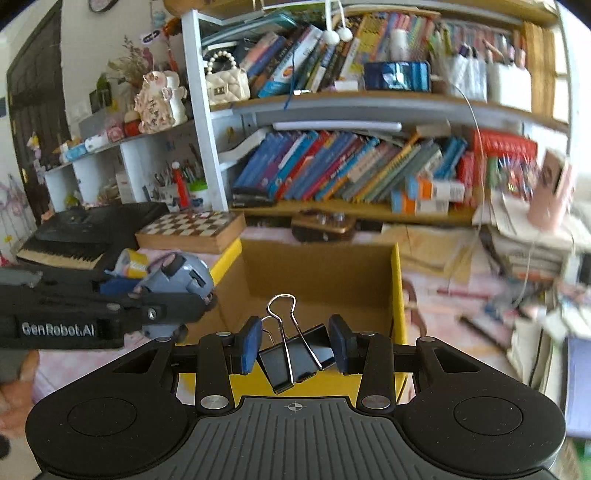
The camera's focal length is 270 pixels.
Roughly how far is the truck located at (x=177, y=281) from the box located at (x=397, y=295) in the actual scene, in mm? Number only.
219
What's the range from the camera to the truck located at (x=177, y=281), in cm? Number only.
15.2
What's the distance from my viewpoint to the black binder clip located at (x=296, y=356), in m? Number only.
0.126
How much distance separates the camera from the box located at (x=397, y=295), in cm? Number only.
27.7
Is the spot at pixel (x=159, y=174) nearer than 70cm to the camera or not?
No.
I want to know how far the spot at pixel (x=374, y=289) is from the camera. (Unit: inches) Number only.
15.6
